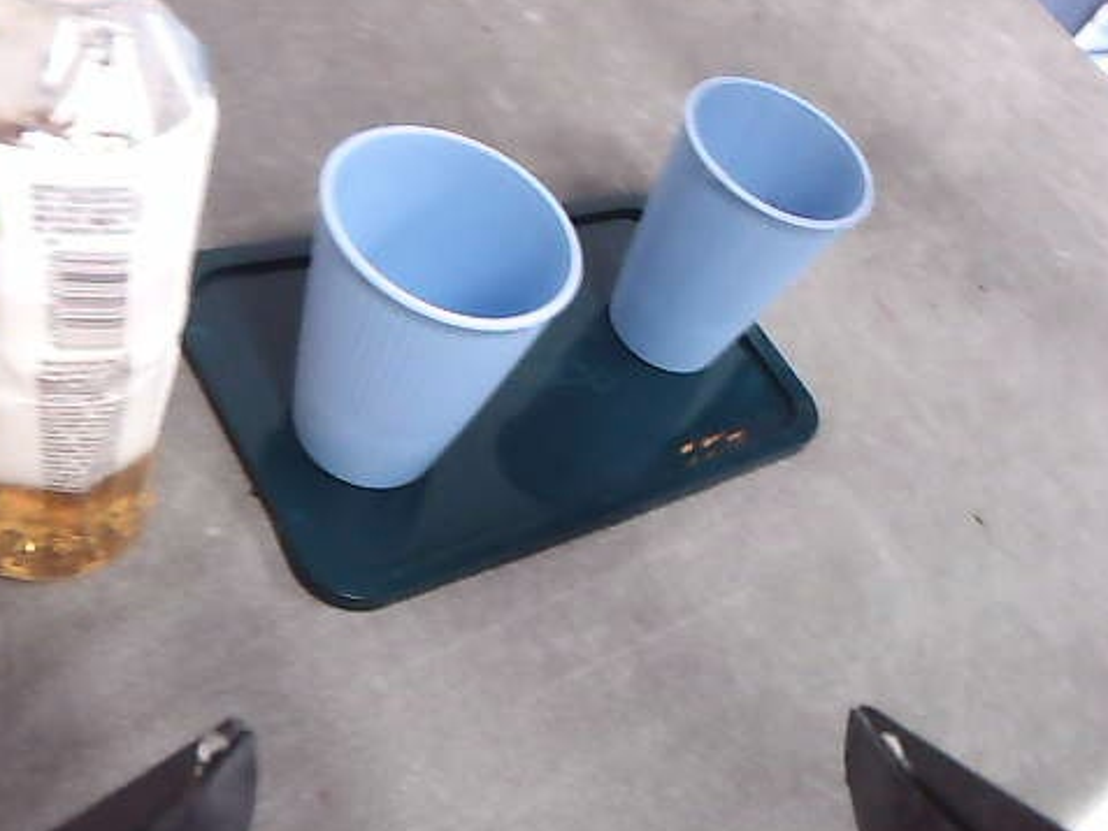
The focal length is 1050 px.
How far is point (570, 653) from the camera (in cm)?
38.8
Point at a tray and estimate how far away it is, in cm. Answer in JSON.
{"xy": [591, 437], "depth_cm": 44.7}
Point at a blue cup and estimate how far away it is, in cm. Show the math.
Position in the image: (730, 240)
Endpoints: (610, 313), (823, 112)
Span in pixels = √((823 − 610)² + (313 − 112)²) = 293 px
True span ≈ 12.3 cm
Depth = focal length × true span ÷ span in pixels = 1050 × 12.3 ÷ 293 = 44.1 cm
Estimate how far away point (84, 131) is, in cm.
20.5
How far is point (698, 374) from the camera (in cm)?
49.5
